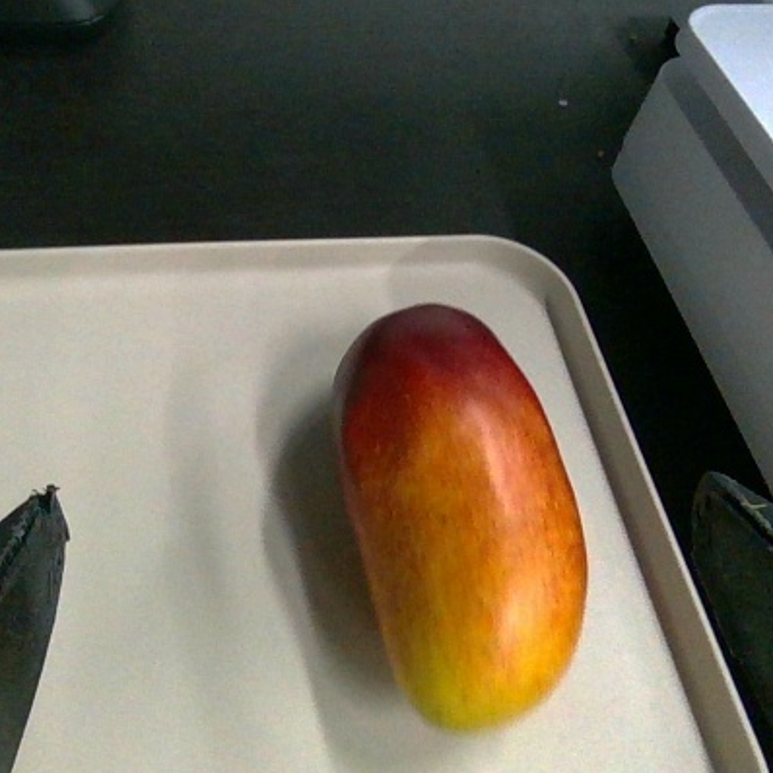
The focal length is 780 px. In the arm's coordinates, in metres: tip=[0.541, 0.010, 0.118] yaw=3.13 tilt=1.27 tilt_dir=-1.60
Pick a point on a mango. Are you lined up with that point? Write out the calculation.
Mango: pixel (453, 478)
Going straight down, the gripper lands at: (319, 763)
Error right in the picture ≈ 0.031 m
Error up in the picture ≈ 0.049 m
Picture right, in the arm's axes = (cos(yaw), sin(yaw)) = (cos(3.13), sin(3.13)) = (-1.000, 0.012)
Picture up, in the arm's axes = (-sin(yaw), cos(yaw)) = (-0.012, -1.000)
Move = error right × picture right + error up × picture up = 0.031 × (-1.000, 0.012) + 0.049 × (-0.012, -1.000) = (-0.032, -0.049) m
New position = tip + move = (0.541, 0.010) + (-0.032, -0.049) = (0.509, -0.039) m
Length of the move = √((-0.032)² + (-0.049)²) = 0.059 m
Lined up (within 0.02 m)? 0.059 ≥ 0.02, so no
